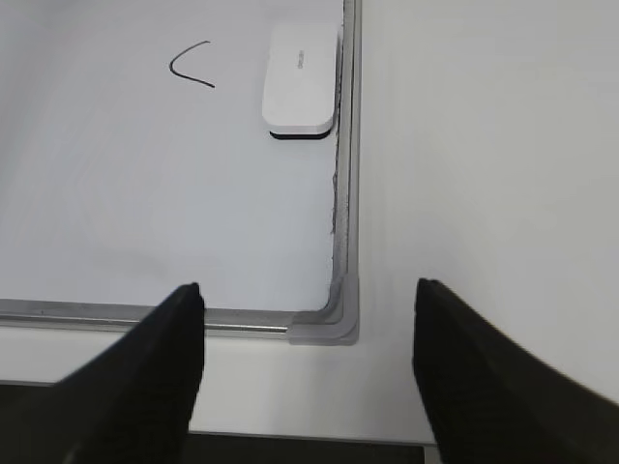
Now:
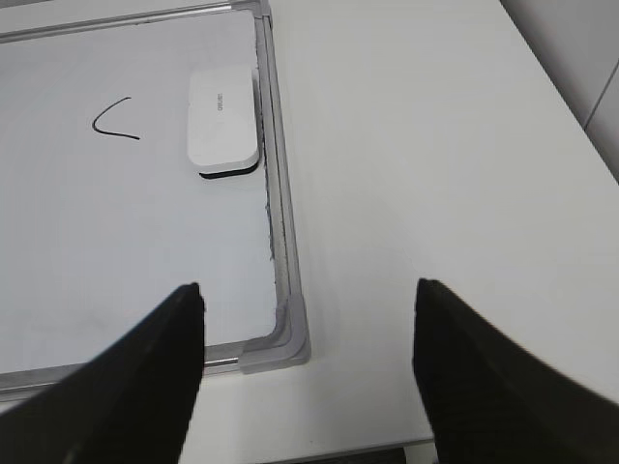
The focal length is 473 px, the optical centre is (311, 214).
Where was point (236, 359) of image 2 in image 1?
[285, 328]
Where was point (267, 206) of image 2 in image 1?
[334, 177]
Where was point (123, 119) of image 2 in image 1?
[200, 64]
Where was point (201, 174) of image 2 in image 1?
[272, 133]
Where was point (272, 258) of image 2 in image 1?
[332, 232]
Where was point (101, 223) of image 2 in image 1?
[168, 169]
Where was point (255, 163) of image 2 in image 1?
[328, 130]
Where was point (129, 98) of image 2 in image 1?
[208, 42]
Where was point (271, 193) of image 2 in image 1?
[340, 164]
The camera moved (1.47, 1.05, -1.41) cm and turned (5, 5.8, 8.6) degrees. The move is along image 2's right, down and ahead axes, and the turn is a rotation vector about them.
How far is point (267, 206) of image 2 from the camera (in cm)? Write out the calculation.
In image 1: (334, 177)
Lens distortion: small
With the camera's turn undone = (334, 177) rotated by (-5, -5.8, -8.6) degrees = (284, 219)
Disparity in x = 284 - 267 = 17 px
Pixels from centre = 284 - 311 = -27 px
Depth = (focal length * move right - pixels from centre * move ahead) / disparity = (473 * 1.47 - (-27) * (-1.41)) / 17 = (695.31 - 38.07) / 17 = 657.24 / 17 = 38.7 cm
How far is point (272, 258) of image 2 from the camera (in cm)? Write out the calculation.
In image 1: (332, 232)
Lens distortion: small
With the camera's turn undone = (332, 232) rotated by (-5, -5.8, -8.6) degrees = (290, 274)
Disparity in x = 290 - 272 = 18 px
Pixels from centre = 290 - 311 = -21 px
Depth = (focal length * move right - pixels from centre * move ahead) / disparity = (473 * 1.47 - (-21) * (-1.41)) / 18 = (695.31 - 29.61) / 18 = 665.7 / 18 = 37.0 cm
